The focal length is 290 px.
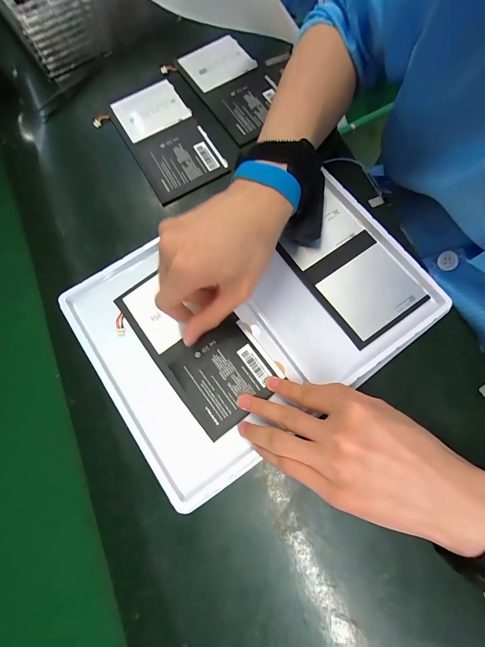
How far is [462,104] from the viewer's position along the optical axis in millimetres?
210

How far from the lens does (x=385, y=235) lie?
30.1 cm

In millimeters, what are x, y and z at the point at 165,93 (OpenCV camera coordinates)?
(-98, -292, 366)

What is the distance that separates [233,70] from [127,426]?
448 mm

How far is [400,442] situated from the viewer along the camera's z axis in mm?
186

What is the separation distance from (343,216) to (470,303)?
5.97 inches

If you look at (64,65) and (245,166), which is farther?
(64,65)

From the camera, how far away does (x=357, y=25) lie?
245mm

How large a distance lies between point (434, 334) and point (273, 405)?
193mm

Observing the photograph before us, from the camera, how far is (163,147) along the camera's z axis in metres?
0.348

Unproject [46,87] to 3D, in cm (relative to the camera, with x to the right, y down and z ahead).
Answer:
(-26.3, -31.6, 38.6)

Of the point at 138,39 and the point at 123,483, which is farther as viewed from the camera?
the point at 138,39

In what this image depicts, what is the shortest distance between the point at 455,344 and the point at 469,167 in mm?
166

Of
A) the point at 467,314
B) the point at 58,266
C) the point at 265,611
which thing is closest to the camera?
the point at 265,611

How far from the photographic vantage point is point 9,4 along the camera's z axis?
1.096ft

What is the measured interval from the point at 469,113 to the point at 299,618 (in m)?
0.408

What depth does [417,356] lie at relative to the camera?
0.308 meters

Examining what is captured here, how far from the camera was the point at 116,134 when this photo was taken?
1.176 feet

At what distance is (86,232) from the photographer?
0.324 meters

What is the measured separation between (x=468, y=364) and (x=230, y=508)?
271 millimetres

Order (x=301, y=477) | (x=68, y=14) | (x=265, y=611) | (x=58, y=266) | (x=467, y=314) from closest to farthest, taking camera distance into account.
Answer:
1. (x=301, y=477)
2. (x=265, y=611)
3. (x=467, y=314)
4. (x=58, y=266)
5. (x=68, y=14)

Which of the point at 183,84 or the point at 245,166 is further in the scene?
the point at 183,84

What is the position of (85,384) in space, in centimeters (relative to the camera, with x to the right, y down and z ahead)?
(-14.9, 5.7, 27.3)
